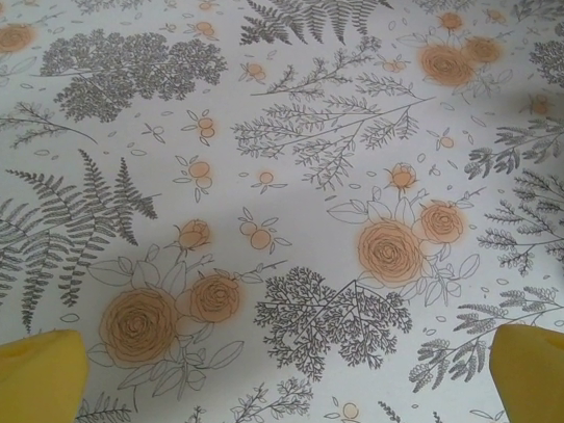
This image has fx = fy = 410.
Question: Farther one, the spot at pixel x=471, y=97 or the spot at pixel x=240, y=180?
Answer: The spot at pixel x=471, y=97

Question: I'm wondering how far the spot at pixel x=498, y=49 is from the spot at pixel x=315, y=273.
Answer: 0.257 meters

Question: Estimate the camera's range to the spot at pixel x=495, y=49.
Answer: 0.334 meters

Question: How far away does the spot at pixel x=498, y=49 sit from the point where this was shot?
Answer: 0.334 meters

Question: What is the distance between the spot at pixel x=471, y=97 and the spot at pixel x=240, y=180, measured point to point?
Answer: 0.191 meters

